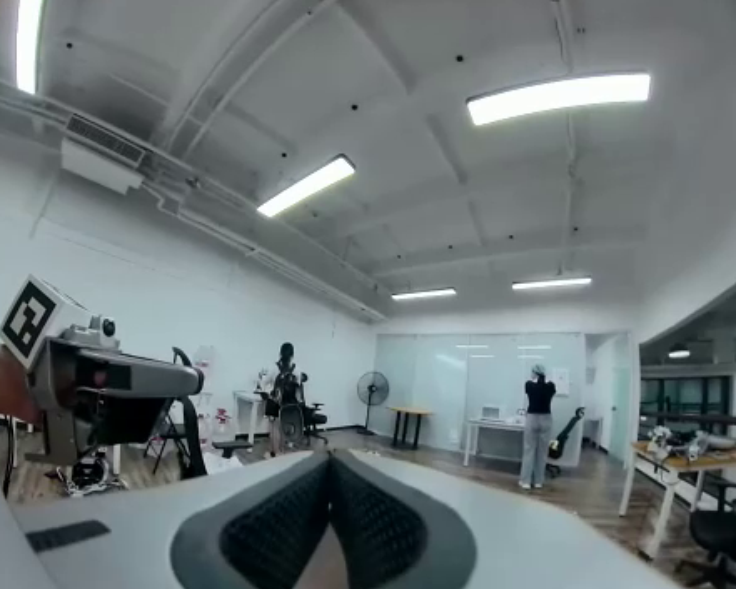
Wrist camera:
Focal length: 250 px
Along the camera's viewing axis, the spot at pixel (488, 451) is 3.92m out.
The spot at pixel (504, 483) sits 2.70m from the camera.
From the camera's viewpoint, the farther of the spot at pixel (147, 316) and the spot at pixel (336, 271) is the spot at pixel (336, 271).
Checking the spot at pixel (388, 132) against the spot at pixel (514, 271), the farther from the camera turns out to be the spot at pixel (514, 271).
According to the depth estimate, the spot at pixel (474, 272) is 5.22m from the camera.
